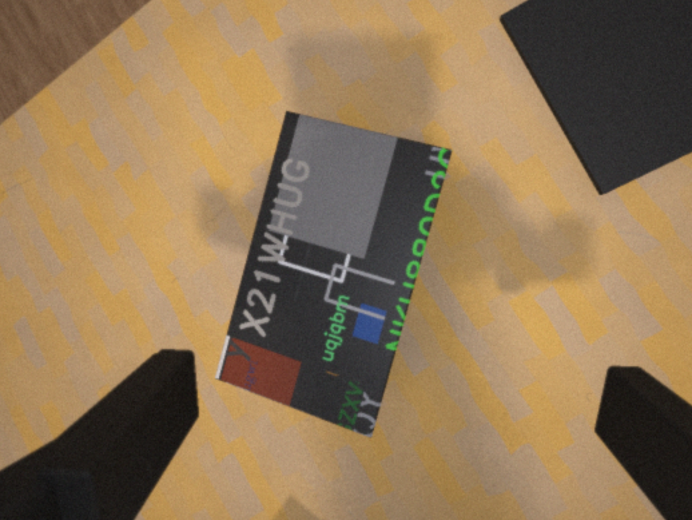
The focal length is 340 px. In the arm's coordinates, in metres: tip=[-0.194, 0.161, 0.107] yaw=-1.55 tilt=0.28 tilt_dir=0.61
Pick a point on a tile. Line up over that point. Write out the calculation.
Tile: at (656, 48)
Going straight down, the gripper lands at: (407, 316)
Gap right in the picture ≈ 0.097 m
Gap up in the picture ≈ 0.118 m
Picture right, in the arm's axes = (cos(yaw), sin(yaw)) = (cos(-1.55), sin(-1.55)) = (0.021, -1.000)
Picture up, in the arm's axes = (-sin(yaw), cos(yaw)) = (1.000, 0.021)
Move = gap right * picture right + gap up * picture up = 0.097 * (0.021, -1.000) + 0.118 * (1.000, 0.021) = (0.120, -0.095) m
New position = tip + move = (-0.194, 0.161) + (0.120, -0.095) = (-0.074, 0.066) m
Length of the move = sqrt(0.120^2 + (-0.095)^2) = 0.153 m
Lined up before moving (within 0.02 m)? 0.153 >= 0.02, so no
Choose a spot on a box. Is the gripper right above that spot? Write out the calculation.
Box: at (331, 269)
Going straight down, the gripper lands at: (407, 316)
Gap right in the picture ≈ -0.027 m
Gap up in the picture ≈ 0.025 m
Picture right, in the arm's axes = (cos(yaw), sin(yaw)) = (cos(-1.55), sin(-1.55)) = (0.021, -1.000)
Picture up, in the arm's axes = (-sin(yaw), cos(yaw)) = (1.000, 0.021)
Move = gap right * picture right + gap up * picture up = -0.027 * (0.021, -1.000) + 0.025 * (1.000, 0.021) = (0.024, 0.028) m
New position = tip + move = (-0.194, 0.161) + (0.024, 0.028) = (-0.170, 0.189) m
Length of the move = sqrt(0.024^2 + 0.028^2) = 0.037 m
Lined up (within 0.02 m)? 0.037 >= 0.02, so no
